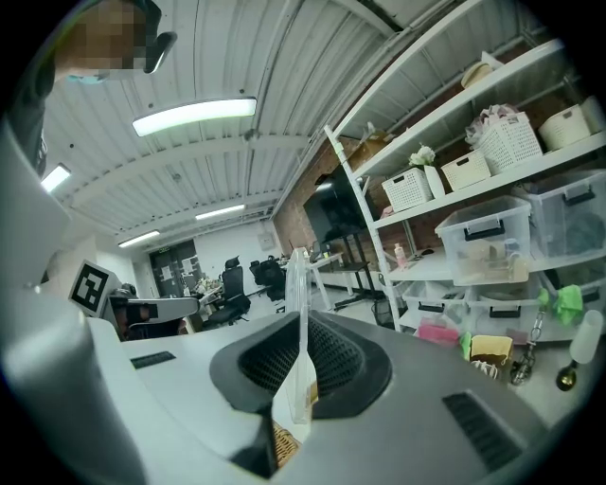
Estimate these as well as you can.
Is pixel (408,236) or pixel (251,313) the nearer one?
Comparing pixel (408,236) with pixel (251,313), the nearer to the camera is pixel (408,236).
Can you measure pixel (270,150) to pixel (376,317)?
Measured point to point, pixel (270,150) and pixel (376,317) are 2.98 metres apart.
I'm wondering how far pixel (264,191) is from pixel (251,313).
A string stretched from pixel (251,313) to pixel (264,191) would measure 3.09 metres.
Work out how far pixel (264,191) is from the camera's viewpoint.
From where the picture was taken, pixel (264,191) is about 3.79 metres away.
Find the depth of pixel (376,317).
The scene depth at pixel (376,317) is 1.28 metres.
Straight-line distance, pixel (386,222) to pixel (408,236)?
The vector from pixel (386,222) to pixel (408,236) has a length of 0.61 metres.
